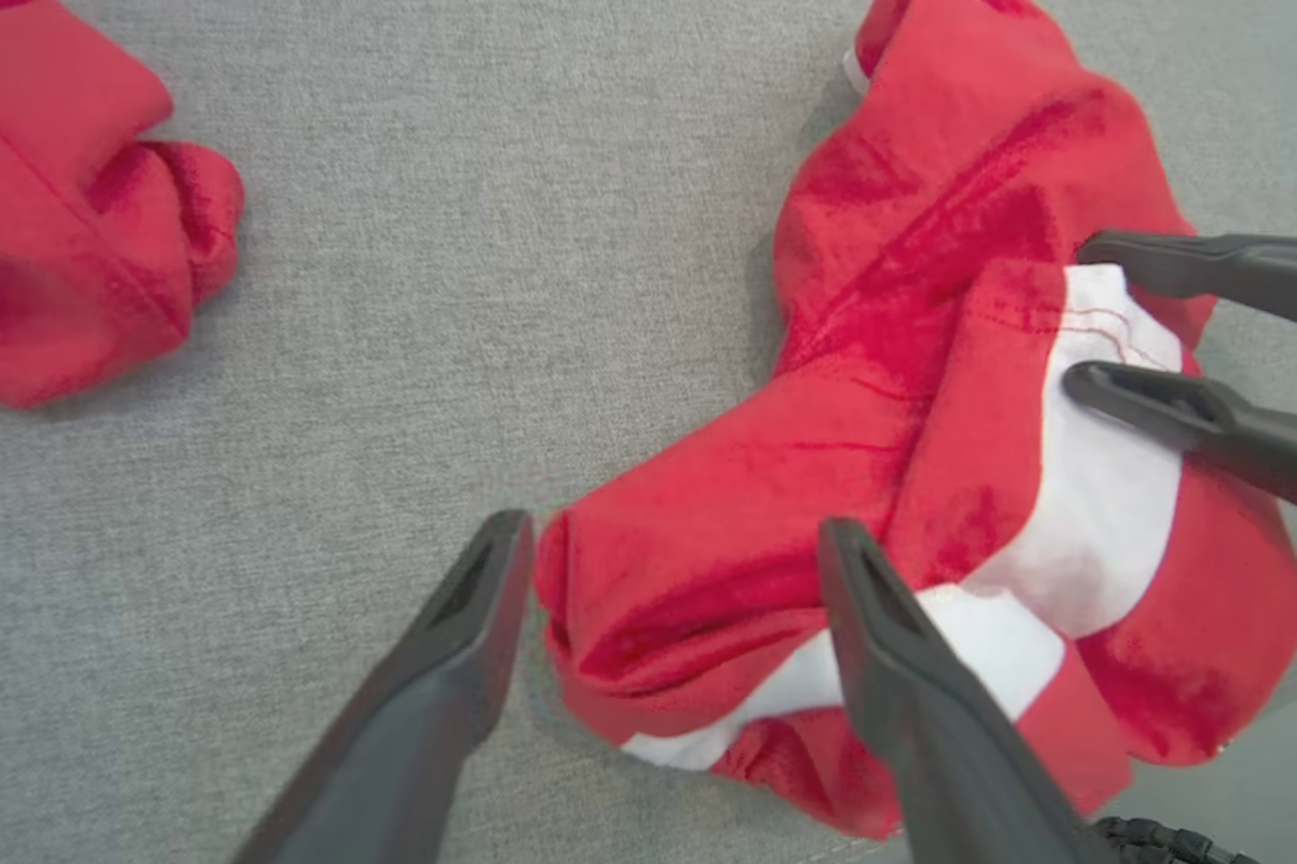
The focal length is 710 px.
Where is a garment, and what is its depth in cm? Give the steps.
Pixel: (1091, 556)
Edges: (781, 348), (1285, 663)
Size in pixels = sqrt((1285 - 781)**2 + (663 - 348)**2) = 594 px
Physical size ~ 12.8 cm
Distance from the camera = focal length * physical size / size in pixels = 710 * 12.8 / 594 = 15.3 cm
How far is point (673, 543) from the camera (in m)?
0.12
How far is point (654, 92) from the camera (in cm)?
20.2
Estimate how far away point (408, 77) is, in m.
0.18
